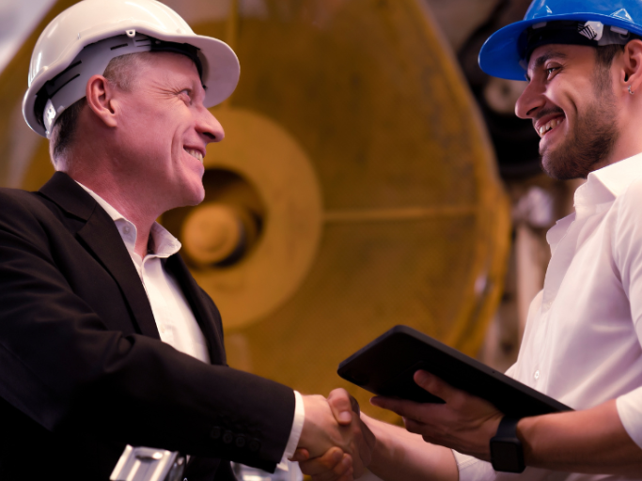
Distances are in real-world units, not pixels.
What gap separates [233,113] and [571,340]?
111 inches

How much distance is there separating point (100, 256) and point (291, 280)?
2.38 meters

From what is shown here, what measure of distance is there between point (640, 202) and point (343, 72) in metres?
2.81

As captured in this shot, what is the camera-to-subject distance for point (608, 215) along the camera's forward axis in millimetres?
1713

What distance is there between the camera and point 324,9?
172 inches

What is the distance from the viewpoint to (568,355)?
5.64 feet

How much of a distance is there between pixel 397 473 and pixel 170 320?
0.56 meters

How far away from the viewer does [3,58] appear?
6.17 metres

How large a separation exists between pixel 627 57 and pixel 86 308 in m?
1.12

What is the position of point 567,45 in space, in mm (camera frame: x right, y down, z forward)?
(493, -391, 1935)

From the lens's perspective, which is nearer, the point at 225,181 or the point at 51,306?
the point at 51,306

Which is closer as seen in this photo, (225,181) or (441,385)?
(441,385)

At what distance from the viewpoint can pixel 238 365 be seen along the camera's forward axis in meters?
4.15

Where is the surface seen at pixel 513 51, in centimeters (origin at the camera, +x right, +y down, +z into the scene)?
(44, -43, 220)

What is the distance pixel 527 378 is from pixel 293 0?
2.92 metres

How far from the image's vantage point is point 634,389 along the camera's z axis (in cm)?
162

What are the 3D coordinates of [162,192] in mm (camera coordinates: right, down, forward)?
(-328, -100, 2043)

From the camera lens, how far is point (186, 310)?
2.05m

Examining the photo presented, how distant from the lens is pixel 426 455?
2.01m

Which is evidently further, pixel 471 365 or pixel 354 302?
pixel 354 302

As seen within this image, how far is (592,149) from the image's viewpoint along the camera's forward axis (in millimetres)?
1887
